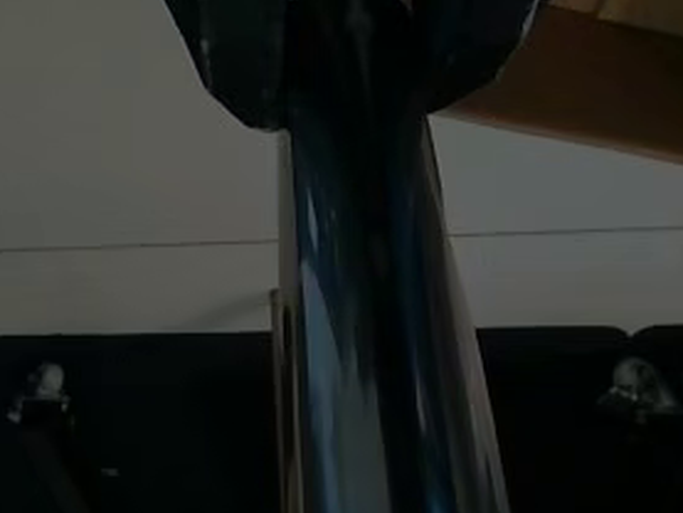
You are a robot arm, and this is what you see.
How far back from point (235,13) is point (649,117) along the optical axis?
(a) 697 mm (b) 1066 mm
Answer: a
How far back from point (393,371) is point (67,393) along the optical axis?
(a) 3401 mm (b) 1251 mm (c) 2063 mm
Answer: b
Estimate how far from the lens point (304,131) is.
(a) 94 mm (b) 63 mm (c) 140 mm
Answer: a
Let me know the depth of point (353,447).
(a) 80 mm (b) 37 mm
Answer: a
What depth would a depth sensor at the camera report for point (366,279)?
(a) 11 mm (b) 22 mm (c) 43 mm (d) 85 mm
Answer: d
